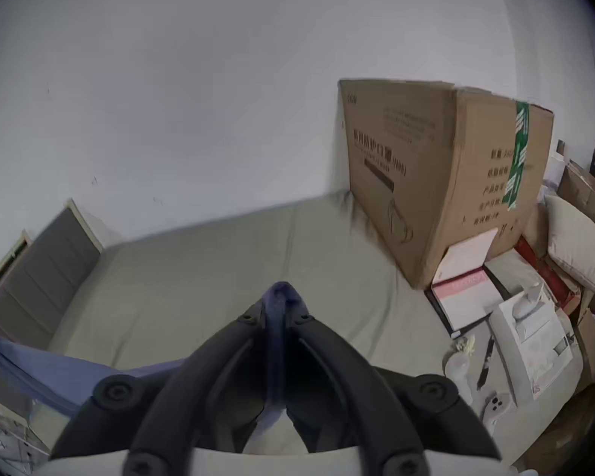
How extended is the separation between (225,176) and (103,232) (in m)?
0.873

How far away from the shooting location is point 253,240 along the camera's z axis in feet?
2.665

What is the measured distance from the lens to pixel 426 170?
0.390 m

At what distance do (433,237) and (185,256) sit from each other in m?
0.849

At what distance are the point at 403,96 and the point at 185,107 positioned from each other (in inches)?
29.80

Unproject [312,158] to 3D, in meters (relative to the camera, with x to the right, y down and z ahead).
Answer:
(0.068, -0.342, 0.882)

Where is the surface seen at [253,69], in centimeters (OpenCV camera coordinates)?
(-14.8, -61.8, 61.4)

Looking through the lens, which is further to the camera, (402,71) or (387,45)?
(402,71)

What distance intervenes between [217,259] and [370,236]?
55.9cm

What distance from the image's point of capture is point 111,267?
0.806 m

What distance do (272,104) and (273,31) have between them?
0.971ft

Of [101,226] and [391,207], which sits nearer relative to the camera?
[391,207]

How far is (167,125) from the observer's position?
0.678m

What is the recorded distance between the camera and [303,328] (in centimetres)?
8.6

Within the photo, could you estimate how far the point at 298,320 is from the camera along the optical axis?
0.302 feet

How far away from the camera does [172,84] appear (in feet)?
1.897

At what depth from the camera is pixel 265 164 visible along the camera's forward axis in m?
0.868

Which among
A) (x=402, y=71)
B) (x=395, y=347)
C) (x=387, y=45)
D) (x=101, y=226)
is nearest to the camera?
(x=395, y=347)

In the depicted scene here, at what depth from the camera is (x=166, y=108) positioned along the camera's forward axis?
2.071ft

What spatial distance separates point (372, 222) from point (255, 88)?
2.214 ft

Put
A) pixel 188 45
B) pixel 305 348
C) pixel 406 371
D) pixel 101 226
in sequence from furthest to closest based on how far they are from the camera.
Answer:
pixel 101 226 → pixel 188 45 → pixel 406 371 → pixel 305 348

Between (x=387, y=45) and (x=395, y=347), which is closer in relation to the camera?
(x=395, y=347)

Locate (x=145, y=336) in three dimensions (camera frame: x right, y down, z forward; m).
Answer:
(-0.464, 0.326, 0.516)
